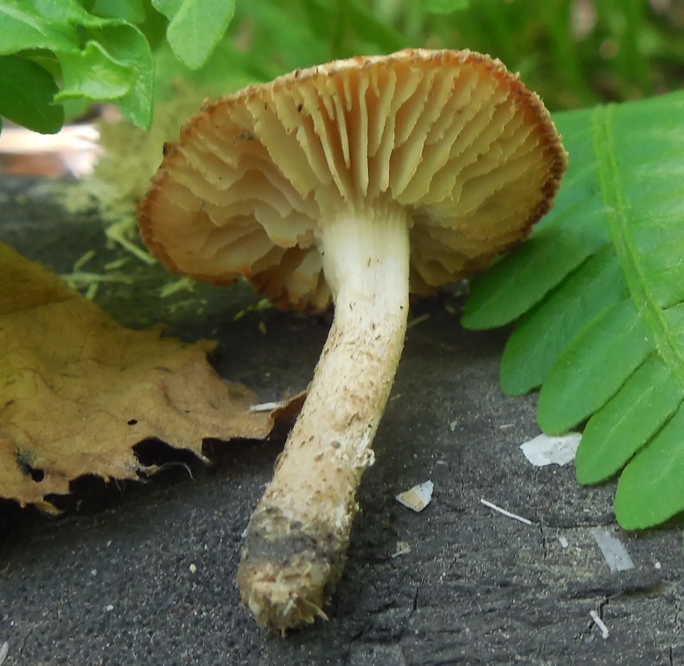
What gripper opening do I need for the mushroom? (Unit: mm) 44
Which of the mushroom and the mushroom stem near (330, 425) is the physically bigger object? mushroom
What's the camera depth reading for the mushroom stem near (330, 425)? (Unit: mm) 118
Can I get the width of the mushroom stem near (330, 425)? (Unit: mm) 9
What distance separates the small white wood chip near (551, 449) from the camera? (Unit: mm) 125
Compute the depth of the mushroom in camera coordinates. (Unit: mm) 131
